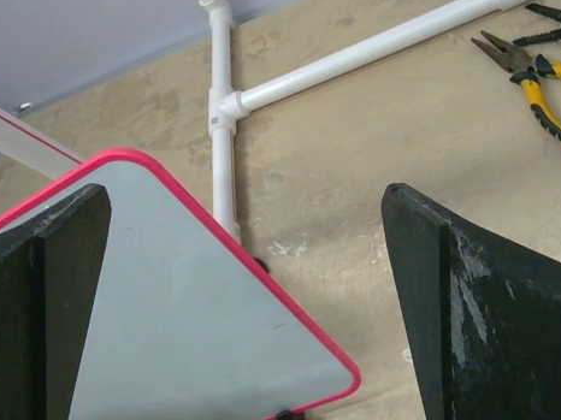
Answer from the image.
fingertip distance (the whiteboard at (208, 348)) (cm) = 27.2
